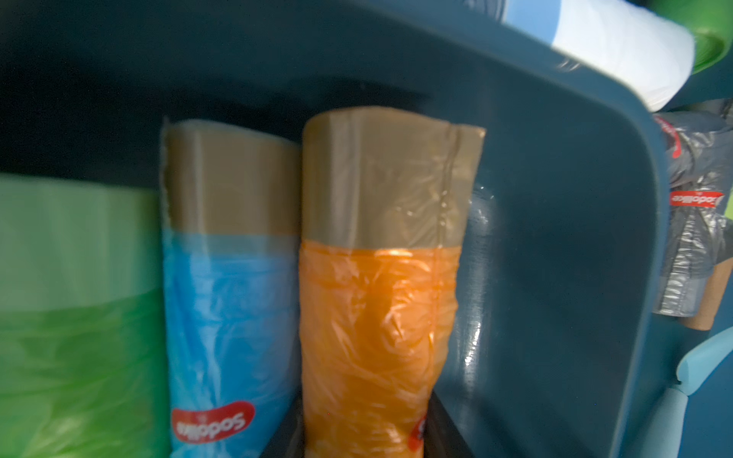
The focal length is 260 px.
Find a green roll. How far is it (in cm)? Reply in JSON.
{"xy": [82, 325], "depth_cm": 6.0}
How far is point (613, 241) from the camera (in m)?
0.097
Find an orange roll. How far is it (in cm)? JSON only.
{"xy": [378, 298], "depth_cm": 6.2}
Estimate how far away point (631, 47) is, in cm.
11.8
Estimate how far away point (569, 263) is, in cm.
11.4
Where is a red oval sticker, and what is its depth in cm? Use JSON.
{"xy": [202, 426], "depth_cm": 6.8}
